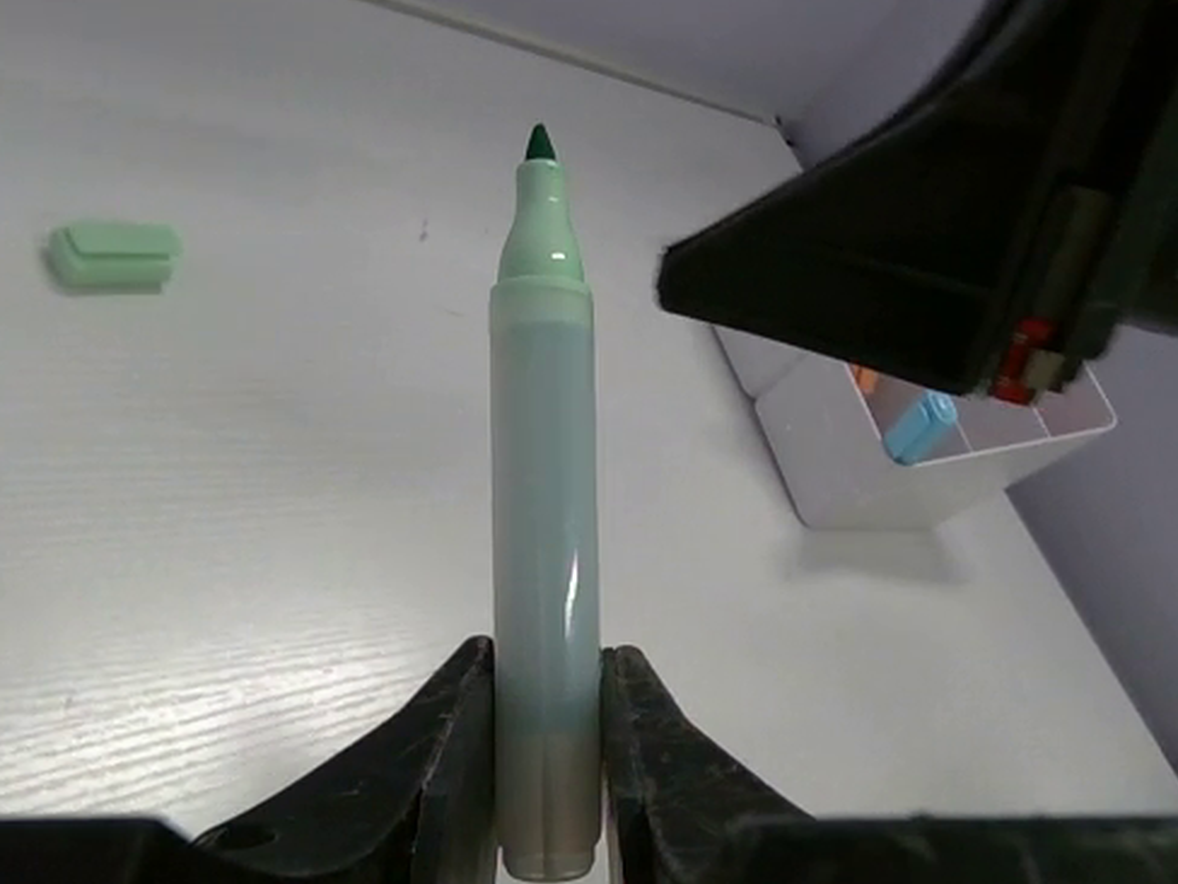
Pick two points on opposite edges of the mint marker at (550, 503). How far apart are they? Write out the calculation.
Real span: about 1.4 cm
Edges: (494, 504), (596, 503)
Span in pixels = sqrt((596 - 494)^2 + (504 - 503)^2) = 102 px
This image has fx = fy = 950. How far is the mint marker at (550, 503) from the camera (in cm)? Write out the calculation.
Distance = focal length * real span / span in pixels = 950 * 1.4 / 102 = 13.0 cm
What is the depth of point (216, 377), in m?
0.371
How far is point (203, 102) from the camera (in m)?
0.444
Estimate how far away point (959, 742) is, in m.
0.537
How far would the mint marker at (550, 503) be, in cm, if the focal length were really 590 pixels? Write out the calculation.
Distance = focal length * real span / span in pixels = 590 * 1.4 / 102 = 8.1 cm
